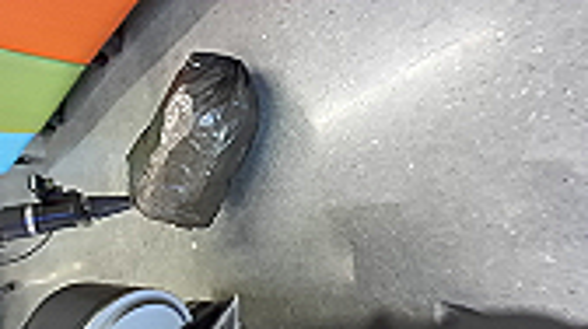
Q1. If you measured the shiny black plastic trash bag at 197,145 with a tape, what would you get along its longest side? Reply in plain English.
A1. I'd guess 353 mm.

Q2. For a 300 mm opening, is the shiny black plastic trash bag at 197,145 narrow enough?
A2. yep

